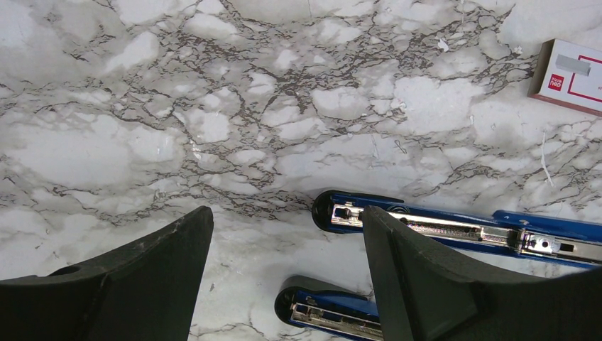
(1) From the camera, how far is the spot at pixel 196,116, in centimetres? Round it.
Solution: Roughly 21 cm.
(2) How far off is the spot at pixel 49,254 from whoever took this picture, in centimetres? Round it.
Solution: Roughly 22 cm.
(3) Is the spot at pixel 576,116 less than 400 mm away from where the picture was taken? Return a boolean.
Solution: True
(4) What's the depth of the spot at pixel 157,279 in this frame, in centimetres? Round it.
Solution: Roughly 9 cm.
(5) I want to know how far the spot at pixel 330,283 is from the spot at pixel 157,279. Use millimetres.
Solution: Roughly 162 mm.
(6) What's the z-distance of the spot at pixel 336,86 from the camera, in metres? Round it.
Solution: Roughly 0.22 m.
